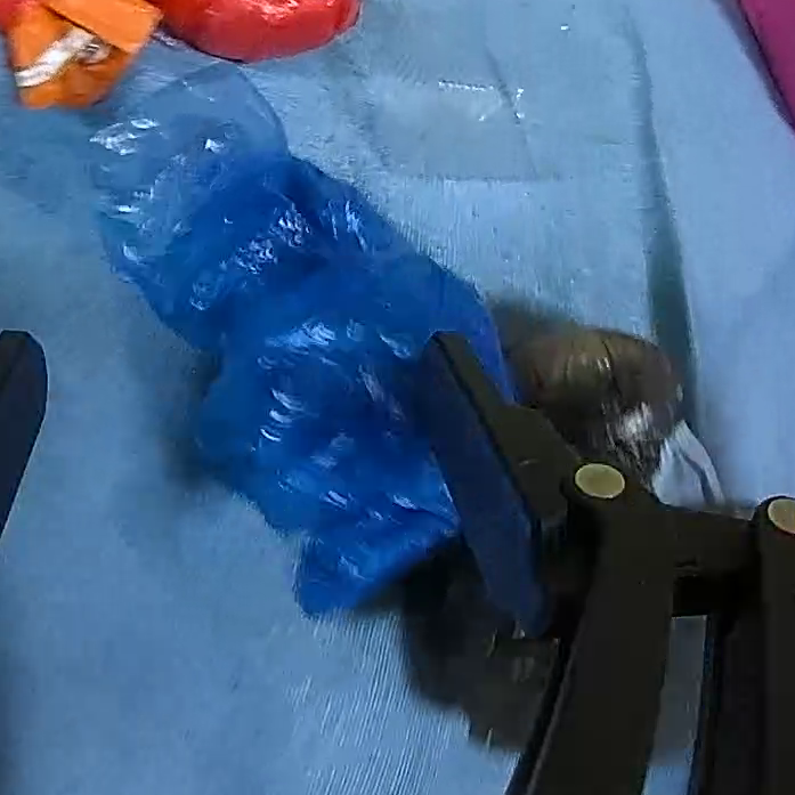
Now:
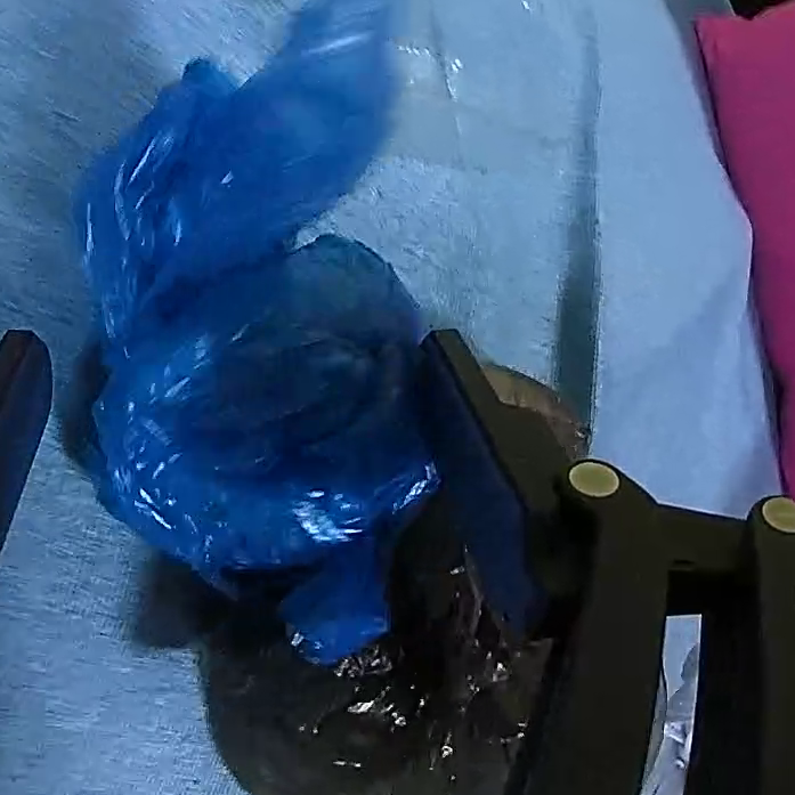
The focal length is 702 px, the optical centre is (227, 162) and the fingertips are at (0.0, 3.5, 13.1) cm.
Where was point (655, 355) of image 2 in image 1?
[748, 303]
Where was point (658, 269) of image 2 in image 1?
[737, 227]
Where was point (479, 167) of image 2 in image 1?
[554, 174]
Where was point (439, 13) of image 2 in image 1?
[494, 49]
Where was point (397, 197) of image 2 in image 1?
[489, 214]
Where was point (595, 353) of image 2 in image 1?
[688, 312]
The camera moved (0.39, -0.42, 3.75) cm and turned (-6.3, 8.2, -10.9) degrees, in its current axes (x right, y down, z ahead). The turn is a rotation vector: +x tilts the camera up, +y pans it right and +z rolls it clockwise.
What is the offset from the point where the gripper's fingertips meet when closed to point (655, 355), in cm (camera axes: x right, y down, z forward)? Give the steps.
In image 1: (748, 303)
Lens distortion: too large to triangulate
Depth by eye: about 23.8 cm
Right of the camera: about 17.3 cm
Down from the camera: about 7.8 cm
Offset = (right, down, depth) - fingertips = (17.3, 7.8, 23.8) - (0.0, 3.5, 13.1) = (17.3, 4.3, 10.7) cm
Between the fingers? no
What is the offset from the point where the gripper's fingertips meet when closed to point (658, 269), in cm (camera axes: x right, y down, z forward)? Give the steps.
In image 1: (737, 227)
Lens distortion: too large to triangulate
Depth by eye: about 25.7 cm
Right of the camera: about 18.5 cm
Down from the camera: about 4.6 cm
Offset = (right, down, depth) - fingertips = (18.5, 4.6, 25.7) - (0.0, 3.5, 13.1) = (18.5, 1.1, 12.6) cm
Between the fingers? no
